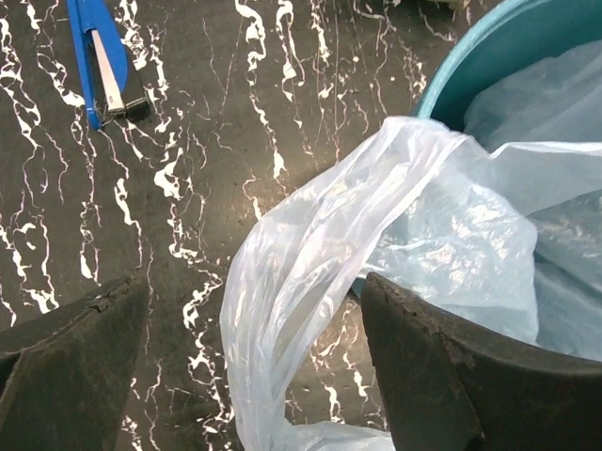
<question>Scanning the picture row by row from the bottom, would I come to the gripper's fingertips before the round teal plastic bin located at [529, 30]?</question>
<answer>yes</answer>
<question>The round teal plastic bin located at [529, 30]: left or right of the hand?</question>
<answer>right</answer>
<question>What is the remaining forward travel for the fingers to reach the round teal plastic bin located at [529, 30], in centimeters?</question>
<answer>approximately 14.5 cm</answer>
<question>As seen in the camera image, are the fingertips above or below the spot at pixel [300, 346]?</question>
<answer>above</answer>
